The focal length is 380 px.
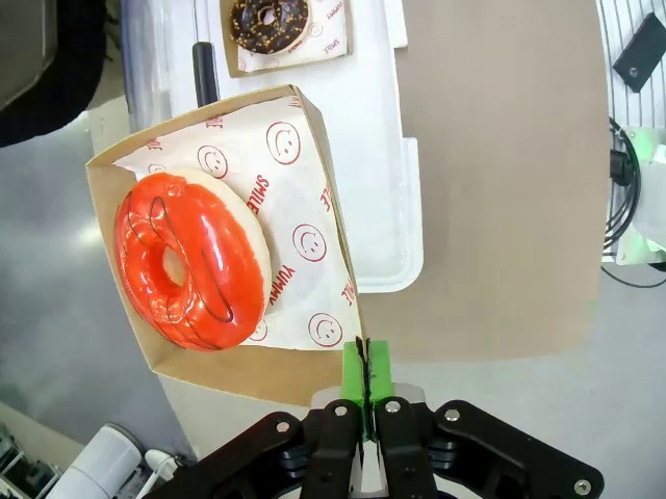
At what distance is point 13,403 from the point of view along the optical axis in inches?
76.84

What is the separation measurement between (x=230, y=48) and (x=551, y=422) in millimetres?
1514

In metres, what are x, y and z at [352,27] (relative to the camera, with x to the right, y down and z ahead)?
(0.029, -0.249, 0.355)

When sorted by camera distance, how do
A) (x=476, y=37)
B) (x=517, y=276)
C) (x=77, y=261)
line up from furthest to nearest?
(x=77, y=261) > (x=517, y=276) > (x=476, y=37)

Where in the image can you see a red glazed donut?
(187, 261)

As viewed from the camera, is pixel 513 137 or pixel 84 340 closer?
pixel 513 137

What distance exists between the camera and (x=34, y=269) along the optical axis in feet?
4.91

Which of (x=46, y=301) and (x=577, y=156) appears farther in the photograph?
(x=46, y=301)

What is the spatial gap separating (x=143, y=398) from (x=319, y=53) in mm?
1886

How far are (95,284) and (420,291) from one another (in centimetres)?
154.7

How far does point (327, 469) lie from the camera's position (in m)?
0.08

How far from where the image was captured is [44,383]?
1785 mm

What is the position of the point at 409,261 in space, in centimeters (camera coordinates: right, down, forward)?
(9.9, 0.5, 43.7)

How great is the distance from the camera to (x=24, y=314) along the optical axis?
161.0cm

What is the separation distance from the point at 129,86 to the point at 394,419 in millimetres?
458

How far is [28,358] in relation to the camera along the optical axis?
1729mm

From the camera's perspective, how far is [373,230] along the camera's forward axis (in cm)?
43.2

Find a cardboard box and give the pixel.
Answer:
(308, 233)

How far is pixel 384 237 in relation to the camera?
0.43m
